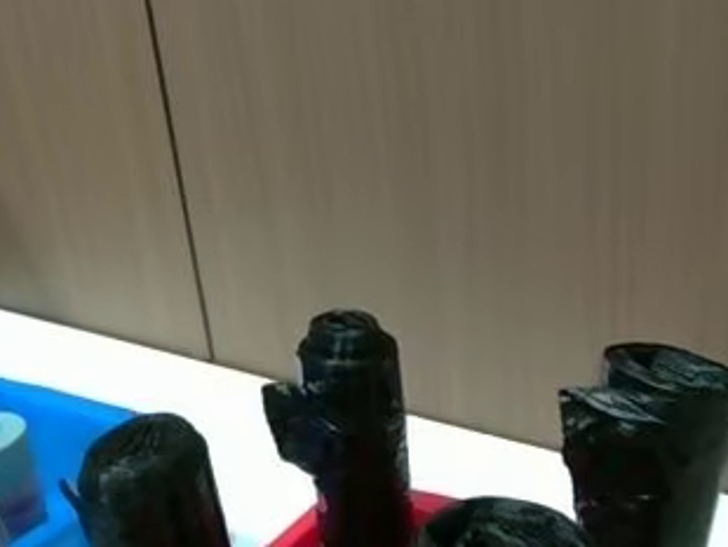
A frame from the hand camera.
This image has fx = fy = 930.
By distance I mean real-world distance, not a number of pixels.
- measured distance the spot at (92, 332) to the spot at (466, 142): 0.418 meters
- the spot at (543, 341) or the spot at (24, 132) in front: The spot at (543, 341)
- the spot at (440, 219) depth estimate: 0.548 meters
- the spot at (466, 142) vs the spot at (149, 306) farther: The spot at (149, 306)
- the spot at (482, 397) depth: 0.574 meters
- depth reading for the spot at (92, 332): 0.798 meters
- Euclidean distance the spot at (24, 132) to the spot at (440, 219): 0.386 meters
